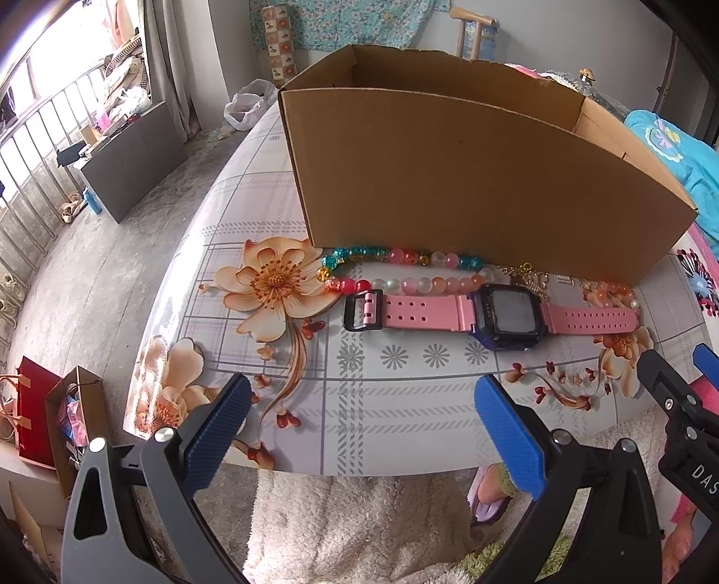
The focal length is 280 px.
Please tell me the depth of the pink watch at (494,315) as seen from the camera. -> about 0.148 m
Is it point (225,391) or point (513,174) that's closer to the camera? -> point (225,391)
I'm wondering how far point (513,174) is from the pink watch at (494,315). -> about 0.081 m
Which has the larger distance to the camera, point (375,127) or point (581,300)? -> point (581,300)
